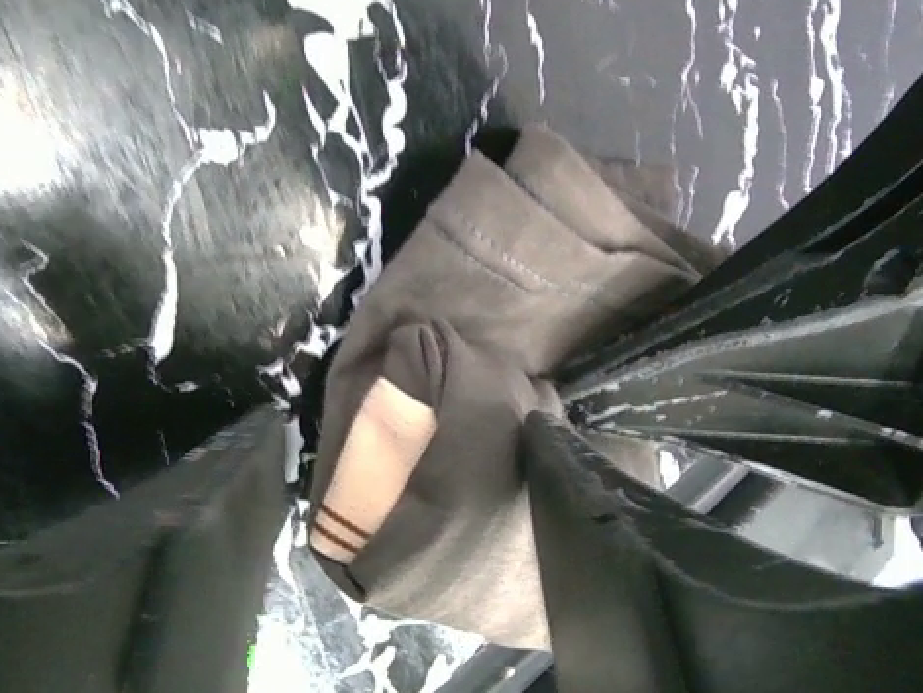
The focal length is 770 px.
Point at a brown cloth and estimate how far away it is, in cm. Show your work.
Pixel: (533, 264)
Edge pixels: (392, 611), (589, 163)
Span in pixels = sqrt((589 - 392)**2 + (611 - 163)**2) = 489 px
True span ~ 10.0 cm
Depth = focal length * true span / span in pixels = 770 * 10.0 / 489 = 15.7 cm
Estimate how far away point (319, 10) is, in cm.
14.0
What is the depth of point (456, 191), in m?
0.157
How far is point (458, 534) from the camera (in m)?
0.147
